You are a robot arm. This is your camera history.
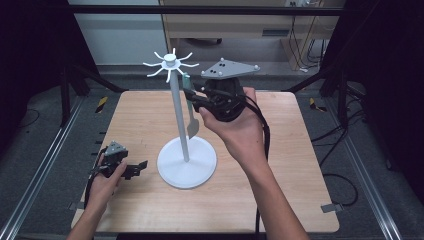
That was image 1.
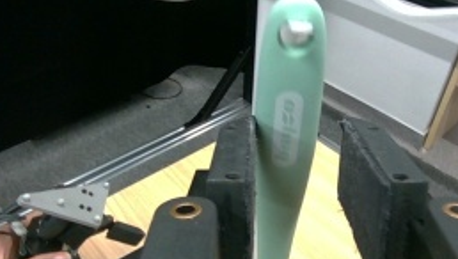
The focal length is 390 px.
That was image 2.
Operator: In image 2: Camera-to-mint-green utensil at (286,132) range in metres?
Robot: 0.11 m from the camera.
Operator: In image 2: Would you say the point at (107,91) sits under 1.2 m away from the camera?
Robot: no
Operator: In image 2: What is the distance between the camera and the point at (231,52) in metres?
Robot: Approximately 1.90 m.
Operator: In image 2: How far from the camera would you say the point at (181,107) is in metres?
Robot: I'd estimate 1.83 m.
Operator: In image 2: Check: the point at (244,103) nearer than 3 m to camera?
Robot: yes
